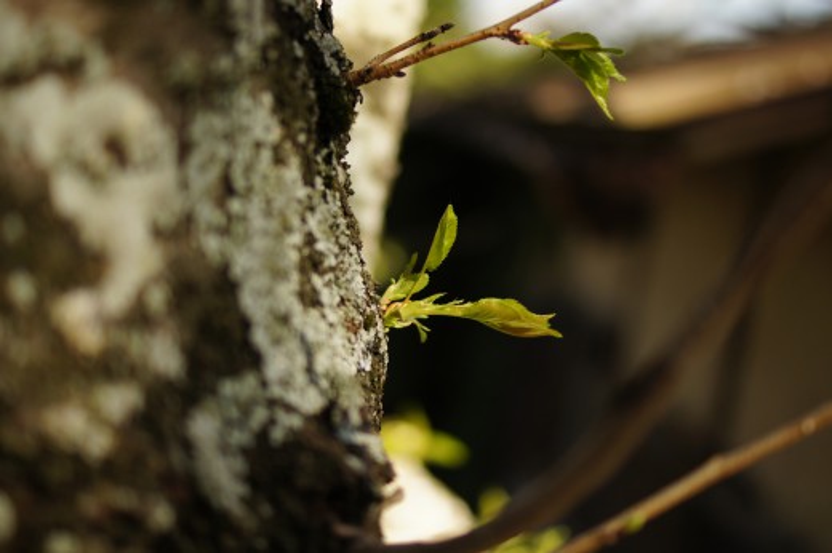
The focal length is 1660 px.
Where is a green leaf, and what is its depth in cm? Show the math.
Position in the image: (504, 317)
Opposite edges: (437, 306), (560, 334)
Span in the image = sqrt((560 - 437)**2 + (334 - 306)**2) = 126 px
Physical span ~ 3.2 cm
Distance from the camera = focal length * physical span / span in the image = 1660 * 3.2 / 126 = 42.2 cm
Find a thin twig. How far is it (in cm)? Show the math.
Position in the image: (412, 43)
Opposite edges: (367, 64), (452, 24)
Span in the image = sqrt((452 - 367)**2 + (64 - 24)**2) = 94 px
Physical span ~ 2.4 cm
Distance from the camera = focal length * physical span / span in the image = 1660 * 2.4 / 94 = 42.4 cm
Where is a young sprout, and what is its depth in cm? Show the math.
Position in the image: (460, 309)
Opposite edges: (396, 278), (560, 334)
Span in the image = sqrt((560 - 396)**2 + (334 - 278)**2) = 173 px
Physical span ~ 4.5 cm
Distance from the camera = focal length * physical span / span in the image = 1660 * 4.5 / 173 = 43.2 cm
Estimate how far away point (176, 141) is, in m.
0.357
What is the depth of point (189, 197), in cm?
35.9
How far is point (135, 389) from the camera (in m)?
0.349
